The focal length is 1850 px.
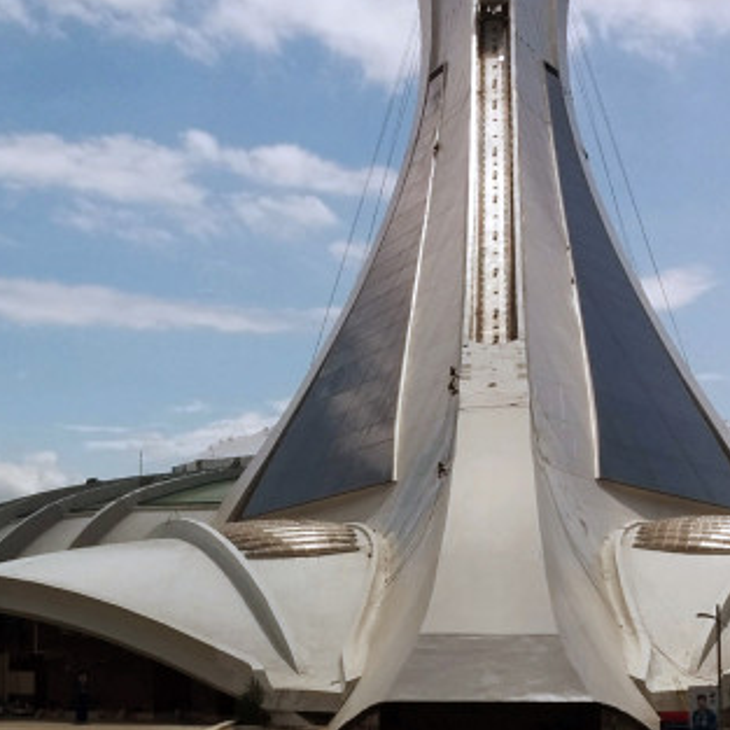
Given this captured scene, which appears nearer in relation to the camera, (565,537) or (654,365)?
(565,537)

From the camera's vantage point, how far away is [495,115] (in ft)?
192

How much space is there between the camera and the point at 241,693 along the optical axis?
44.2m

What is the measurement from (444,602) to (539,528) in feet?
12.0

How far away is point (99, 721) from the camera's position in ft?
163

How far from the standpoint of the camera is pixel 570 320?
176ft

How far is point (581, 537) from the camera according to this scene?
45228 millimetres

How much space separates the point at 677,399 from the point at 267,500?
12.4m

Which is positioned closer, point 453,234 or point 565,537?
point 565,537

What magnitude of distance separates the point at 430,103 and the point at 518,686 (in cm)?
2877

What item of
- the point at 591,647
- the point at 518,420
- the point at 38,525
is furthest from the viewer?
the point at 38,525

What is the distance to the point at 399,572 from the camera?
146ft

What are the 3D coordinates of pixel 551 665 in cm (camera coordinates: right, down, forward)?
(370, 596, 3669)

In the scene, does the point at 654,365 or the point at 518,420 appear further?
the point at 654,365

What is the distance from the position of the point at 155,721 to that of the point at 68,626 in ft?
11.1

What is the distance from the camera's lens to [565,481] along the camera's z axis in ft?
154

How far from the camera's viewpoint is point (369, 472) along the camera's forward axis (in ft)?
167

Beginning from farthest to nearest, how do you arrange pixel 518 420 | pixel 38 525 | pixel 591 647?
pixel 38 525 > pixel 518 420 > pixel 591 647

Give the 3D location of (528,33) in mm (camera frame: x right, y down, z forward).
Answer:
(5285, -10720, 59762)

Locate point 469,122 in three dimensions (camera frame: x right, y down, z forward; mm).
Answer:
(3311, -7648, 58288)

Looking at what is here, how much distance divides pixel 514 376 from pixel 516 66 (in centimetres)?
1441

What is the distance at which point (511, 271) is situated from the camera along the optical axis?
53.9 metres

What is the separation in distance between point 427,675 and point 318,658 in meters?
8.08
